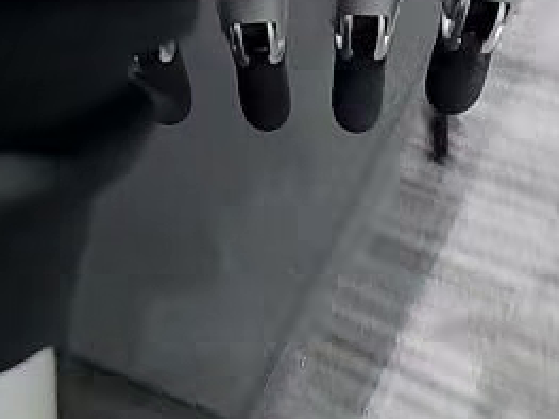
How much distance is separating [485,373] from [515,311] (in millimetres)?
65

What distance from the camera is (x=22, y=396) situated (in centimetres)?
7.4

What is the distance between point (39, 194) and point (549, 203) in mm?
658

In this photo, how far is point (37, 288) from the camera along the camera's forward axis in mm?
69

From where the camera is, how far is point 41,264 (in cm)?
6.8

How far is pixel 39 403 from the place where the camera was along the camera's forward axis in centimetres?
7.7

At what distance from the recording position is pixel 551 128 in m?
0.70

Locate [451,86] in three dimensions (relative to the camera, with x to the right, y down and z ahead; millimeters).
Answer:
(42, -30, 168)

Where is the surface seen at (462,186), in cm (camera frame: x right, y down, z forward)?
(18.7, -2.3, 68.8)

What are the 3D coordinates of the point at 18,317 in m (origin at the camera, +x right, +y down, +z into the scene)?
(-0.026, 0.011, 0.068)

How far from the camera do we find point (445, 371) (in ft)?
1.98

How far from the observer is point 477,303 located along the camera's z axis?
2.053ft

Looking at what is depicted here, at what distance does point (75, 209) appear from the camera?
0.07 m

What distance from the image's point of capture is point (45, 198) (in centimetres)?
6.4
